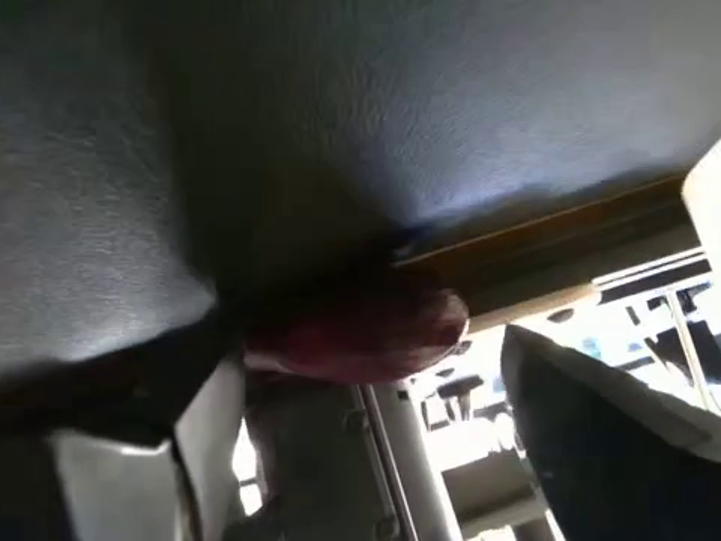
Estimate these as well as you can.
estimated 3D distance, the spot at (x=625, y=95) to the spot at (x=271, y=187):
55 mm
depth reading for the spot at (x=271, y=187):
69 mm
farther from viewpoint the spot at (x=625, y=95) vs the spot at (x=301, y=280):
the spot at (x=301, y=280)
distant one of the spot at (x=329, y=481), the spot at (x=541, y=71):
the spot at (x=329, y=481)
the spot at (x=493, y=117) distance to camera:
70 mm
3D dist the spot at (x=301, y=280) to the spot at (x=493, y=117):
55 mm
